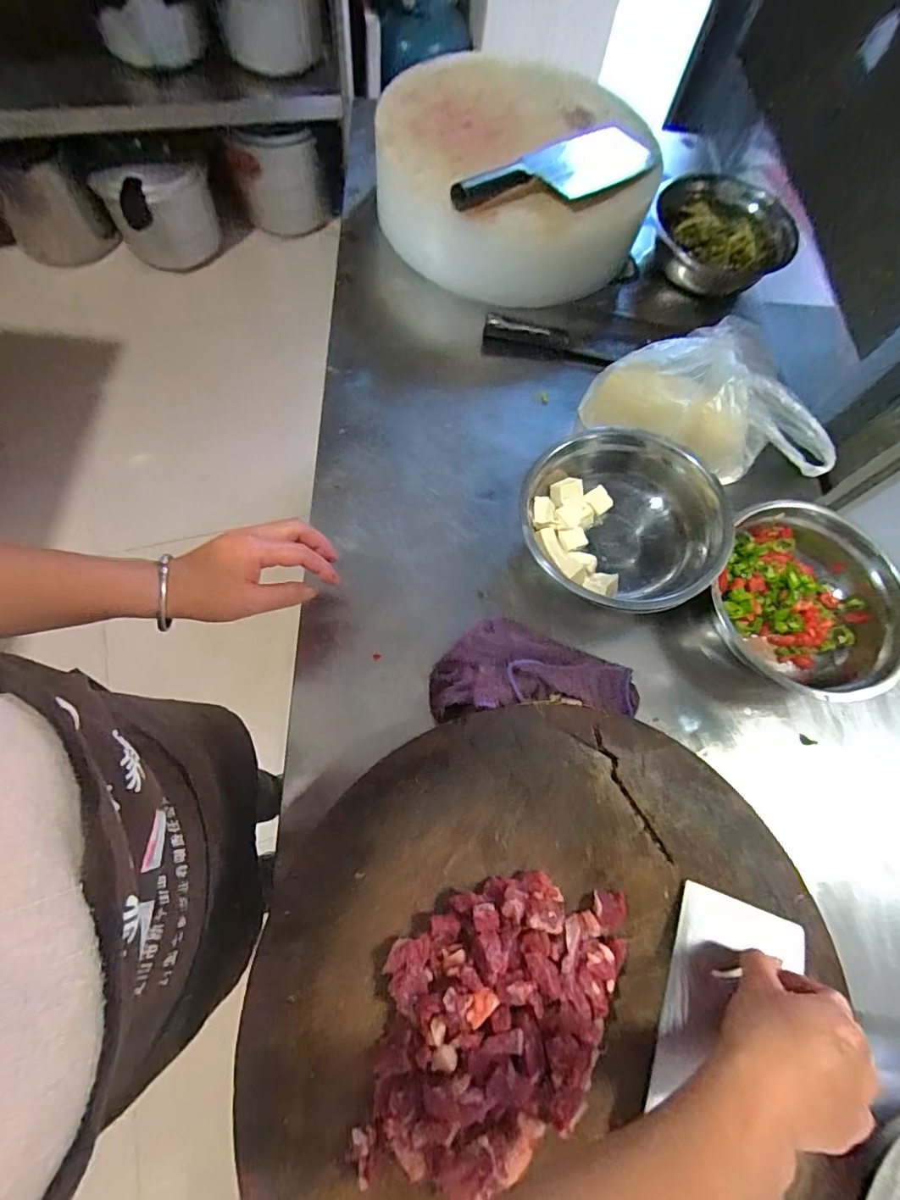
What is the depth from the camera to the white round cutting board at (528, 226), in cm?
69.2
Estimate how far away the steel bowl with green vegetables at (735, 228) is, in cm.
70.8
